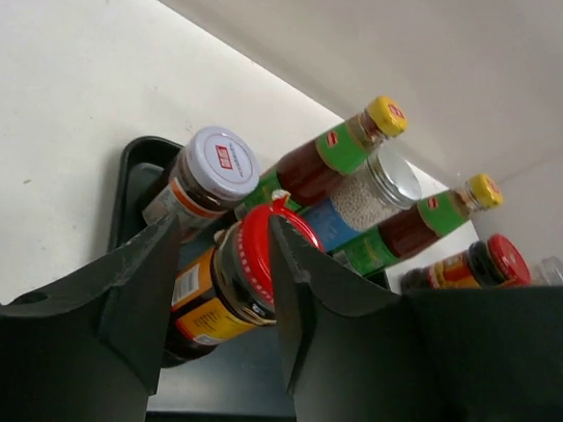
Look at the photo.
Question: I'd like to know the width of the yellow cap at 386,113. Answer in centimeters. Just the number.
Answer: 3.2

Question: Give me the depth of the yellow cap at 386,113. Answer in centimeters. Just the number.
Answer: 29.9

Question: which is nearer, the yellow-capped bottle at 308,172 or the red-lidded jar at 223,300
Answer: red-lidded jar

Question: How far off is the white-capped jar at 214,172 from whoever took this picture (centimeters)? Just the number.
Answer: 29.1

